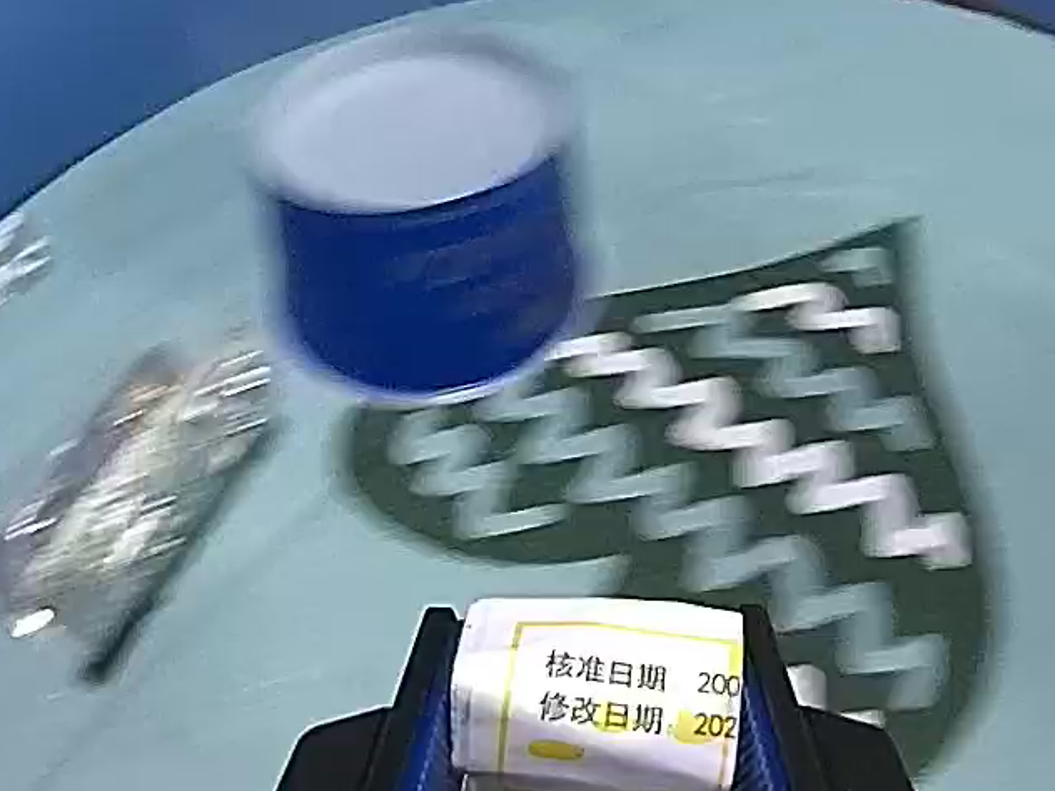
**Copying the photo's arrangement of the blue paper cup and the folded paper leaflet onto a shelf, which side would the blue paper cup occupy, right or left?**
left

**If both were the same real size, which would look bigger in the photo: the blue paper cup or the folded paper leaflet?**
the folded paper leaflet

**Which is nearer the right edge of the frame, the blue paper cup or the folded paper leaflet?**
the folded paper leaflet

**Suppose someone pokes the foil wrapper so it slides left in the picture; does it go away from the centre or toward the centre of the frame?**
away from the centre

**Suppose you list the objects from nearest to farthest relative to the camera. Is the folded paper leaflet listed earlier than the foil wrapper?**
yes

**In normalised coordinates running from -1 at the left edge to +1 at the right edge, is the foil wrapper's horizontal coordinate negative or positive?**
negative

